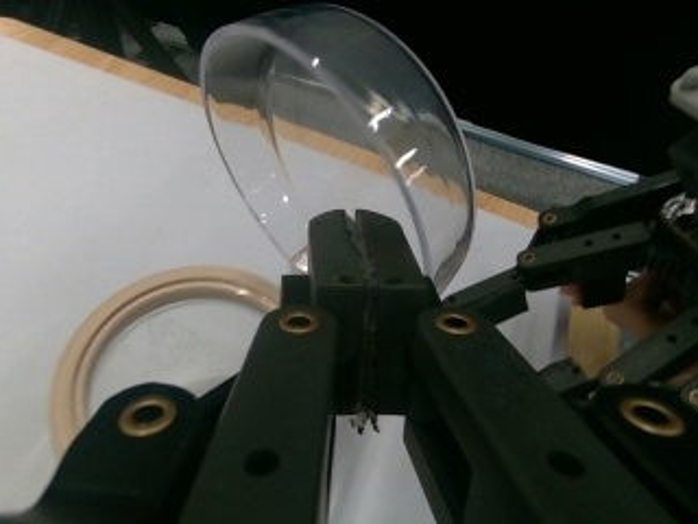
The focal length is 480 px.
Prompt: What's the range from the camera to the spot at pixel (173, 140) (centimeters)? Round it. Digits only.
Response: 33

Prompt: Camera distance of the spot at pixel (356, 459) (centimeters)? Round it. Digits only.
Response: 22

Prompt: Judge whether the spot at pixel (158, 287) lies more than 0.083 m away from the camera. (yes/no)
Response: yes

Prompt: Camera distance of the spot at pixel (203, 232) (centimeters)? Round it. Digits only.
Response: 29

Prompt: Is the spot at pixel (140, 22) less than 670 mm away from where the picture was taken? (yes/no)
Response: no

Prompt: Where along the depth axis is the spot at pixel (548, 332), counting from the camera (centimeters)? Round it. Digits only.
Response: 29

